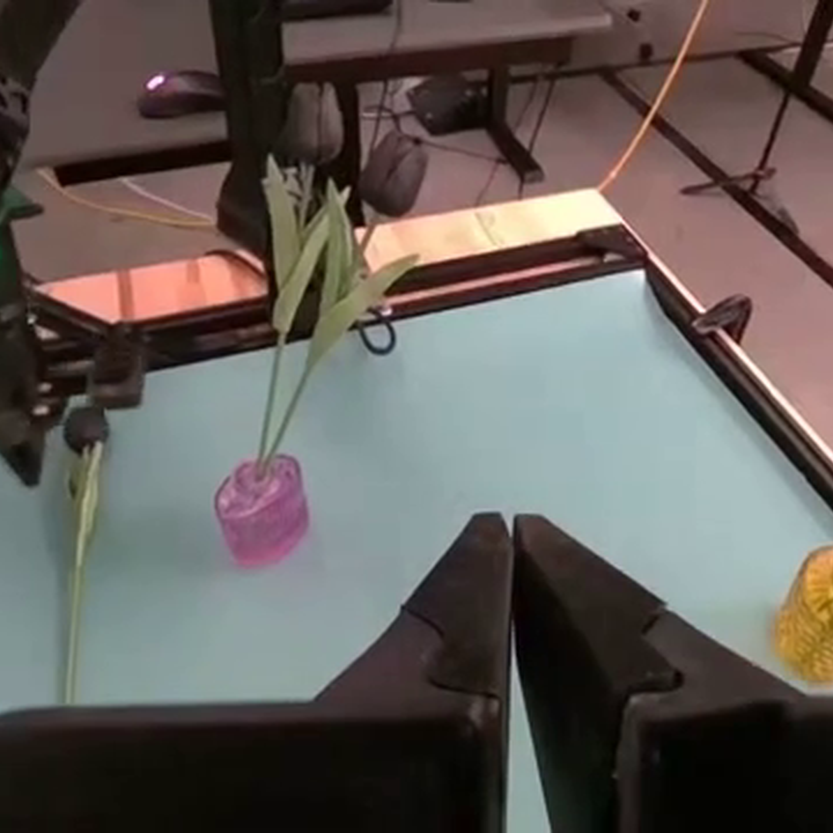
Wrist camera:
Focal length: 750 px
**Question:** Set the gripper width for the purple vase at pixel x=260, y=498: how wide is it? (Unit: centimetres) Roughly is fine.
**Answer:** Best guess: 6 centimetres.

